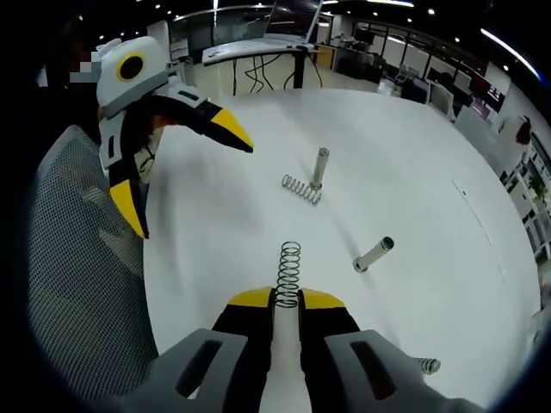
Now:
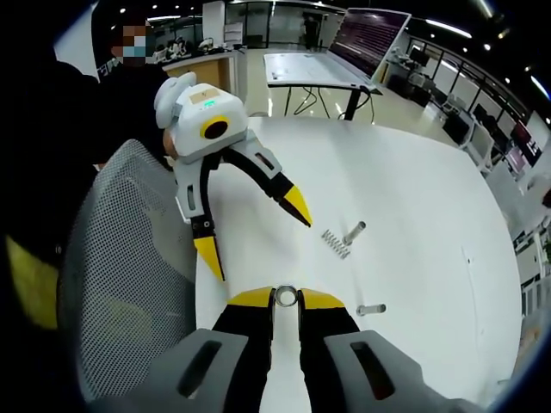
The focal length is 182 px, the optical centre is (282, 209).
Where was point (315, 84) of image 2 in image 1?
[251, 54]
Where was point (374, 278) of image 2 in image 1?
[363, 219]
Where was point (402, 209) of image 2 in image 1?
[371, 148]
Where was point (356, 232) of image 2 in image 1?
[321, 164]
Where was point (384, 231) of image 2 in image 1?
[357, 170]
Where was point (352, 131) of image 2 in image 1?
[300, 95]
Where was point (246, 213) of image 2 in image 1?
[193, 182]
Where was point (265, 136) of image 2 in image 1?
hidden
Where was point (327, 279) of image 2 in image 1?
[302, 230]
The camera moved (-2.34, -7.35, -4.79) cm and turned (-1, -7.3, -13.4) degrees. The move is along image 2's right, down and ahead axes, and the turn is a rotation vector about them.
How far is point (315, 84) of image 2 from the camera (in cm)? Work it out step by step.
In image 1: (251, 54)
Lens distortion: too large to triangulate
Estimated depth ~ 33.2 cm
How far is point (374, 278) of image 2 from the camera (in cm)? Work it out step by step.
In image 1: (363, 219)
Lens distortion: too large to triangulate
Estimated depth ~ 24.5 cm
